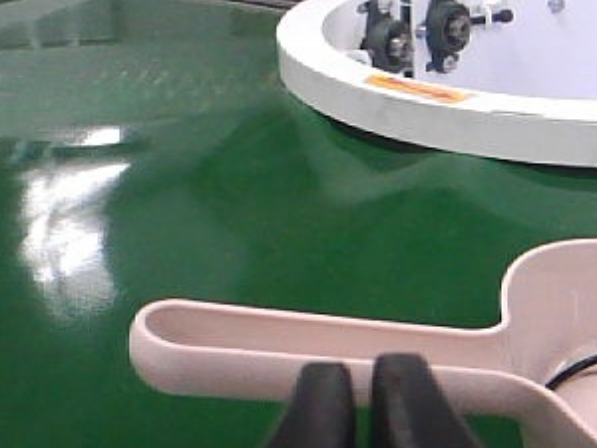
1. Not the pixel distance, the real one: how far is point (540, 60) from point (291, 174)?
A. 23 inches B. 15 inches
A.
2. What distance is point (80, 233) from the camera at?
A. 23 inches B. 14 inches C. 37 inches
A.
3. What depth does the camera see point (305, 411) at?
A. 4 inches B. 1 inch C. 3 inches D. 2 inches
A.
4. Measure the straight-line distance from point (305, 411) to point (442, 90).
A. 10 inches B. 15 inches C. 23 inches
C.
